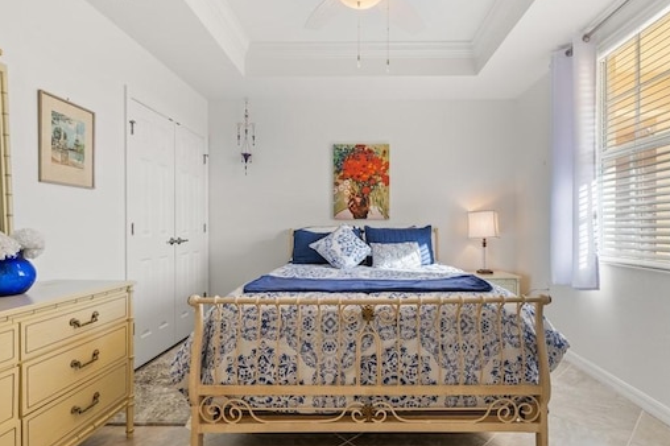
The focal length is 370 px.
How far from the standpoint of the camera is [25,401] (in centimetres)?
138

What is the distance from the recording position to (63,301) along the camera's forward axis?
5.07 ft

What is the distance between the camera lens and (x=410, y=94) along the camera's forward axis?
151 inches

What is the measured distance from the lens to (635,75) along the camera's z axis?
90.0 inches

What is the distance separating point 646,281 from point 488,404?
136cm

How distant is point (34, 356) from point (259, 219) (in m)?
2.78

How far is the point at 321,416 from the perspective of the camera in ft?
5.35

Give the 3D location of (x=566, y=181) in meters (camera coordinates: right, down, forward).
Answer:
(1.74, -0.31, 2.69)

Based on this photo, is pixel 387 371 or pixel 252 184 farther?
pixel 252 184

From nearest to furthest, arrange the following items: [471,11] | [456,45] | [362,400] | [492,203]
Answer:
[362,400] → [471,11] → [456,45] → [492,203]

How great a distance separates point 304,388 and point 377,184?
2.73 meters

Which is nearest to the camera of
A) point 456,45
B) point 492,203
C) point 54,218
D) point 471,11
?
point 54,218

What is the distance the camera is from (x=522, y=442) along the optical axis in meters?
1.78

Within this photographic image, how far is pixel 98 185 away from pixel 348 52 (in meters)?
2.28

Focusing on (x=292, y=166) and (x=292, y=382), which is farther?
(x=292, y=166)

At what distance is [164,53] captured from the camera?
307 centimetres

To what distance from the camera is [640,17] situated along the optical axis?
2.18 metres

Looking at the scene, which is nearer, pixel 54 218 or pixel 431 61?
pixel 54 218

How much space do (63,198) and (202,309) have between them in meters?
1.24

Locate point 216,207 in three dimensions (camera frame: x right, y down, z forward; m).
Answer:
(-1.28, -0.16, 4.17)

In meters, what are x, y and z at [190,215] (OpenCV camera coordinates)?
(-1.41, -0.07, 3.77)

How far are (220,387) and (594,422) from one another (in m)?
2.01

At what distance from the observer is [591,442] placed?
5.79 ft
